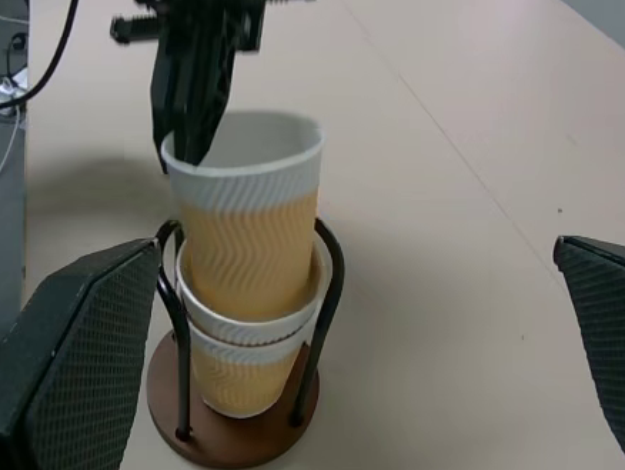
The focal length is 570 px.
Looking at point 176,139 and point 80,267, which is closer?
point 80,267

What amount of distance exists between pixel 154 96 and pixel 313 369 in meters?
0.153

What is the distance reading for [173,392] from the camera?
328 mm

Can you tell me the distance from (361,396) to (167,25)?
0.785 ft

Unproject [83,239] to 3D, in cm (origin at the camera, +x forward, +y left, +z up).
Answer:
(39.7, 16.2, -0.3)

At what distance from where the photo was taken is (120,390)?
0.270ft

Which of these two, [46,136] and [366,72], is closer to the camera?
[46,136]

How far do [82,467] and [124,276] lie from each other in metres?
0.027

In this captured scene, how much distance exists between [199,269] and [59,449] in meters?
0.178

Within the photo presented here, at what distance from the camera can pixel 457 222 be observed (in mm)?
477

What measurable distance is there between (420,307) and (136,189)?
232 millimetres

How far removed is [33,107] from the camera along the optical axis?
0.481 metres

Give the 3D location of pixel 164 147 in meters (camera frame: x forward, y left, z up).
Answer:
(0.234, 0.062, 0.036)

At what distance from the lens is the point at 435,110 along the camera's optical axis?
59.1 cm

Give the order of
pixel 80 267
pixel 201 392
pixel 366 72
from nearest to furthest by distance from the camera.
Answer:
pixel 80 267 < pixel 201 392 < pixel 366 72

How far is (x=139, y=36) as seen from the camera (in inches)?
10.57

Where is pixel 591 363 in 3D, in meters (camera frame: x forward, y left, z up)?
(0.096, -0.046, -0.021)

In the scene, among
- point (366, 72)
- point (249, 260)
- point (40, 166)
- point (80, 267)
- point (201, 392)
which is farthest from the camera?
point (366, 72)

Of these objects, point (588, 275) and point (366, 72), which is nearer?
point (588, 275)

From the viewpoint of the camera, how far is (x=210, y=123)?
0.814ft

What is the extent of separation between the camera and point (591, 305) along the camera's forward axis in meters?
0.095

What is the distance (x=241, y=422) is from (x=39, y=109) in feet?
1.092

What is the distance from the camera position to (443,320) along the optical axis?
0.403 m
